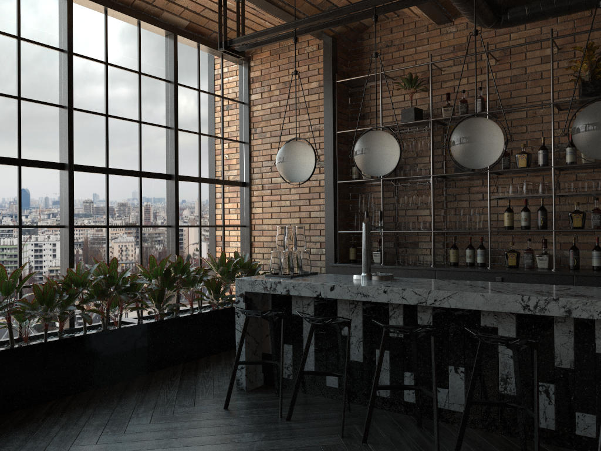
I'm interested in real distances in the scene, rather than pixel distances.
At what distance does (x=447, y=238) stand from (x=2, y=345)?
425 cm

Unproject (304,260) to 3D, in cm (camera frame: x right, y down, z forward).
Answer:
(3, 30, 443)

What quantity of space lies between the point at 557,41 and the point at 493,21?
2.72 feet

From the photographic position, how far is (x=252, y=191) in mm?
6653

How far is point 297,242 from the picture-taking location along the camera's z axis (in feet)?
14.2

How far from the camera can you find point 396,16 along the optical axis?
5881 millimetres

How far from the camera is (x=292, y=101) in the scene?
6.27 metres

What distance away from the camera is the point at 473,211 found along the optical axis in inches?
202

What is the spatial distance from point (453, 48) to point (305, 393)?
388 cm

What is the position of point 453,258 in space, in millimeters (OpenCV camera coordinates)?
(1566, 338, 5311)

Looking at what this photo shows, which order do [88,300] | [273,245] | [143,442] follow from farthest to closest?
[273,245] → [88,300] → [143,442]

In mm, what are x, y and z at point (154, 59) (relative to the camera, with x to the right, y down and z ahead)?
(-1553, -1758, 5518)

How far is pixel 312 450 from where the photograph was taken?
3029 mm

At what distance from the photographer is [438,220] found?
222 inches

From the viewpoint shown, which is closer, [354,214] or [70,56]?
[70,56]

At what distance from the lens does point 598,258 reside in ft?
15.0

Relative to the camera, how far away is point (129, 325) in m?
4.56

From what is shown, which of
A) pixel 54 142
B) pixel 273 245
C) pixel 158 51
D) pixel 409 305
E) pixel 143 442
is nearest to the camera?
pixel 143 442

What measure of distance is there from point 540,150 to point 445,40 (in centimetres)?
164

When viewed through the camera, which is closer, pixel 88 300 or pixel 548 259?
pixel 88 300

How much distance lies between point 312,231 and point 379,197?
87 cm

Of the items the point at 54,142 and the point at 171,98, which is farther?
the point at 171,98

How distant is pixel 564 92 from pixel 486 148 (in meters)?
2.26
